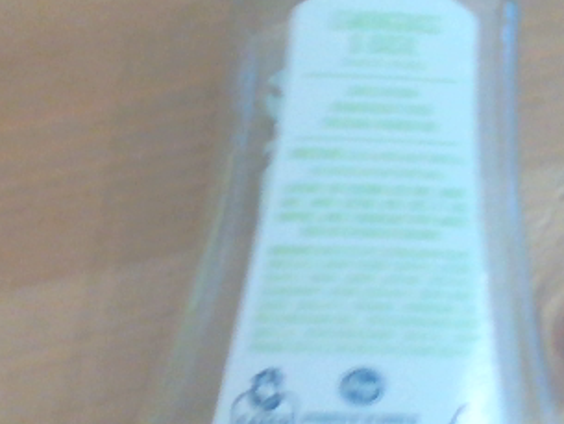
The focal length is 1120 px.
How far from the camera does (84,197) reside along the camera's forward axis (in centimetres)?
22.4

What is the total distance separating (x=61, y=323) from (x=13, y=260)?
0.052 ft

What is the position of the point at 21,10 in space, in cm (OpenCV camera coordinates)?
(-5.4, -4.2, 23.2)

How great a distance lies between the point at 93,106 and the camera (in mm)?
229

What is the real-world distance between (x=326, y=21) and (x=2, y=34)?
0.251ft

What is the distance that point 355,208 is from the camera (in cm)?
17.8

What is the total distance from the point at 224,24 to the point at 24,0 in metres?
0.041

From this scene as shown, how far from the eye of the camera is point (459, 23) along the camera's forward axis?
0.630 feet

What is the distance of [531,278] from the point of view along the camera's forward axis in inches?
9.04

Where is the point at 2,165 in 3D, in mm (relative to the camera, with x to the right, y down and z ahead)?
(-56, -9, 224)

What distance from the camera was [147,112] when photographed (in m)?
0.230

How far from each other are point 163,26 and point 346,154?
70 millimetres

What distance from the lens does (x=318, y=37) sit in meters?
0.189

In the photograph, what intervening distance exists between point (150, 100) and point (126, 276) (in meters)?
0.037

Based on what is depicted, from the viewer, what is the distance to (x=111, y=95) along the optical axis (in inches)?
9.04

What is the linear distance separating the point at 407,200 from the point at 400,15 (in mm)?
34

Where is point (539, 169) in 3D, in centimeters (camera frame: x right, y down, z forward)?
(5.4, -0.9, 23.5)

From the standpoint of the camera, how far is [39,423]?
0.213 m
